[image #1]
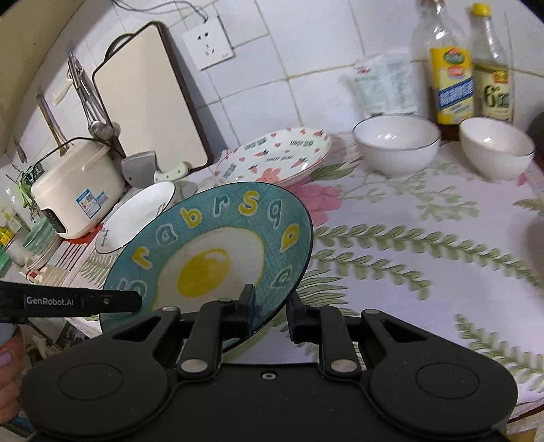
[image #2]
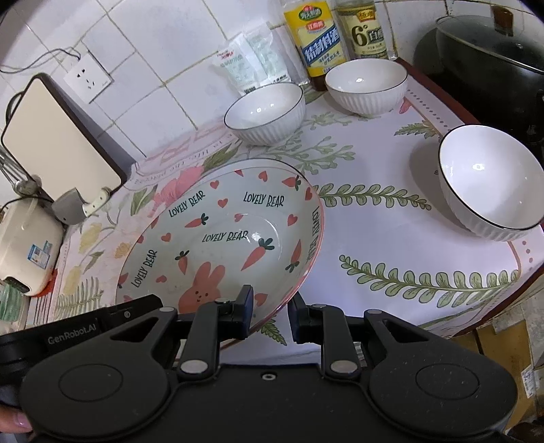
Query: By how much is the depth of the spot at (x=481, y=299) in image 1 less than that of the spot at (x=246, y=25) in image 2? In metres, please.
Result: 0.174
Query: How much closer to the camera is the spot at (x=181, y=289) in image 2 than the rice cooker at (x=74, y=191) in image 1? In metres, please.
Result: 0.298
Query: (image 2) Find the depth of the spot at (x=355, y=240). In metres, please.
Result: 0.237
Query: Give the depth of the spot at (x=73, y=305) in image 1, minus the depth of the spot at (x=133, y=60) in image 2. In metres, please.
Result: -0.230
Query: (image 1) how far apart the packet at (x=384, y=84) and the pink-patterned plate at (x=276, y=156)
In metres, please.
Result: 0.237
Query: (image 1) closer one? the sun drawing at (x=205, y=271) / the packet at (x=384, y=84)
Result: sun drawing
